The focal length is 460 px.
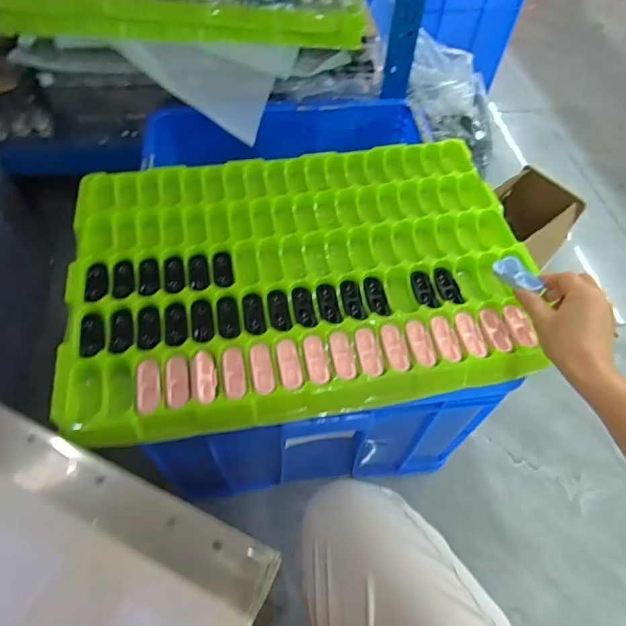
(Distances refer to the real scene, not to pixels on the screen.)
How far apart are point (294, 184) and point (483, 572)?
2.294ft

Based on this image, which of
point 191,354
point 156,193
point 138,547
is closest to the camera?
point 138,547

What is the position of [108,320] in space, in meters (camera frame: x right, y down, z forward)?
(-0.241, 0.009, 0.541)

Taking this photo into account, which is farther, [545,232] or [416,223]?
[545,232]

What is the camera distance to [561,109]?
1.600 m

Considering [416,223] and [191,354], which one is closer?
[191,354]

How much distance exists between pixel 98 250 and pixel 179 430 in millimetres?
268

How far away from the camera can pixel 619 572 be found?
749 mm

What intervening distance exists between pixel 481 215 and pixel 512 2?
898 millimetres

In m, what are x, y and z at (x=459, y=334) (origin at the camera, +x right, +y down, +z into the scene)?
(0.176, 0.026, 0.551)

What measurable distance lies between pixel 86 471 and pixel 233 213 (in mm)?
426

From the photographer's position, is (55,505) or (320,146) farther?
(320,146)

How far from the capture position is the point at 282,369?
0.520 m

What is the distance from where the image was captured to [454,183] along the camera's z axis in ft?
2.268

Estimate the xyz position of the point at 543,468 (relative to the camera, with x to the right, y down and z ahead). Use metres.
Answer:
(0.420, 0.284, 0.838)

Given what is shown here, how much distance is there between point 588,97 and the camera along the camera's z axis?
1.569 m

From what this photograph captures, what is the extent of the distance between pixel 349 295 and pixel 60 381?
13.53 inches

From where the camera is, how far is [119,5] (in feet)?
2.262

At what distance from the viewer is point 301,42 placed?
0.745 m

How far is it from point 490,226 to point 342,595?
0.500 meters

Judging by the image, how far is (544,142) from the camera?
1.421 meters

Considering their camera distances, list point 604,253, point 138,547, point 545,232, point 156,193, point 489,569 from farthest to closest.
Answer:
1. point 604,253
2. point 545,232
3. point 489,569
4. point 156,193
5. point 138,547

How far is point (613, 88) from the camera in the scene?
1.548 meters
